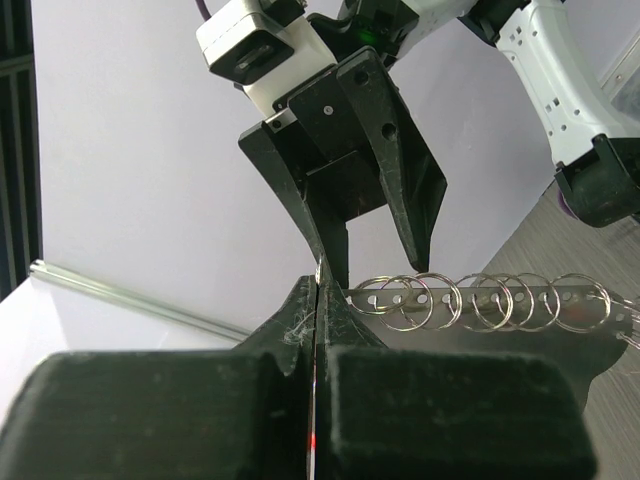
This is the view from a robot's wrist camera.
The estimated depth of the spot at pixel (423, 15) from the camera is 36.6 centimeters.
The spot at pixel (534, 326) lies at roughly 15.3 centimeters from the camera.
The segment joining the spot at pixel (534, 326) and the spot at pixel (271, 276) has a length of 77.5 centimeters.
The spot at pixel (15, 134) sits 228.6 centimeters from the camera.
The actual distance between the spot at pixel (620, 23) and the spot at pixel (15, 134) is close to 283.8 centimeters.
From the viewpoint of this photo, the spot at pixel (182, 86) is 68.2 centimeters away.
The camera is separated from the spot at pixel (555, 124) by 41.0 centimeters.
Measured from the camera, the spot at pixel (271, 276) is 90.2 centimeters away.
